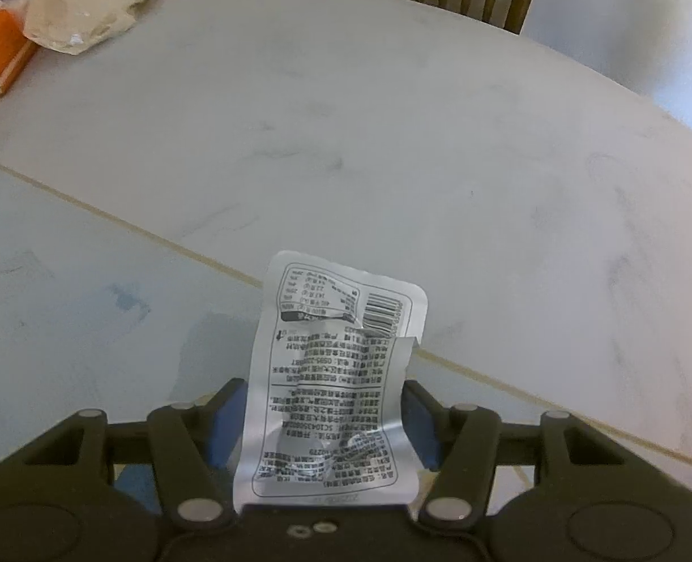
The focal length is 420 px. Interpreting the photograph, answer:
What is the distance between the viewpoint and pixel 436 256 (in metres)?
0.281

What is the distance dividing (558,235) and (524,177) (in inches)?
2.20

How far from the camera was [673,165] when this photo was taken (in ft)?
0.865

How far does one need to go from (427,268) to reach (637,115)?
255 mm

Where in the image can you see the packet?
(330, 390)

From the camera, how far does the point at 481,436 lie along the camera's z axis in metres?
0.079

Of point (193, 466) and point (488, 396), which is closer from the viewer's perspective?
point (193, 466)

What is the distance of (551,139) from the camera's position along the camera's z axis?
30.4 centimetres

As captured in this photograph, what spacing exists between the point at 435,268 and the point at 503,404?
100 mm

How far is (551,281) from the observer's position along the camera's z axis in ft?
0.826

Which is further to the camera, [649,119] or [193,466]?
[649,119]

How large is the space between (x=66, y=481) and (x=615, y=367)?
26.8 cm

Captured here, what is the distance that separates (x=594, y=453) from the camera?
2.73 inches

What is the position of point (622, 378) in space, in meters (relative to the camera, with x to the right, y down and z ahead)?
(0.168, 0.058, 0.211)

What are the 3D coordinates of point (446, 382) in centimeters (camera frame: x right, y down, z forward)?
(6.0, 6.0, 24.2)

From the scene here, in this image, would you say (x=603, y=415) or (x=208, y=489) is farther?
(x=603, y=415)

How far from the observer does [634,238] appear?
0.248 meters

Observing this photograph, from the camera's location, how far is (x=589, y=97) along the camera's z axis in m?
0.316
